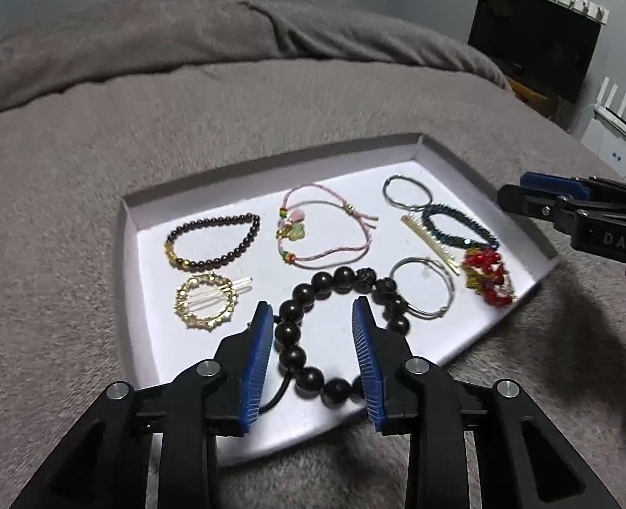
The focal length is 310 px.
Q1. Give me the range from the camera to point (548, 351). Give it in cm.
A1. Looks like 17.0 cm.

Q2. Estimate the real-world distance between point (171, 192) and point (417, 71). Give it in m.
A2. Roughly 0.661 m.

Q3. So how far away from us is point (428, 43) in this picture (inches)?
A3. Estimated at 24.9 in.

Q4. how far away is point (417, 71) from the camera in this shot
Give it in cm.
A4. Point (417, 71) sits about 61.2 cm away.

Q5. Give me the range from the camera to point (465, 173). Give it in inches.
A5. It's roughly 10.4 in from the lens.

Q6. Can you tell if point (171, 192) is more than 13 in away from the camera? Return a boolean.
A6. False

